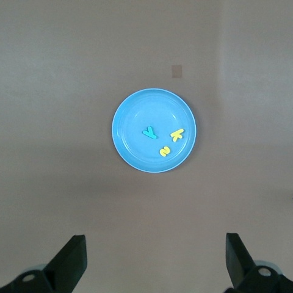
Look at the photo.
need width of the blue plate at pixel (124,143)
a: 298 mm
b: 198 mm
b

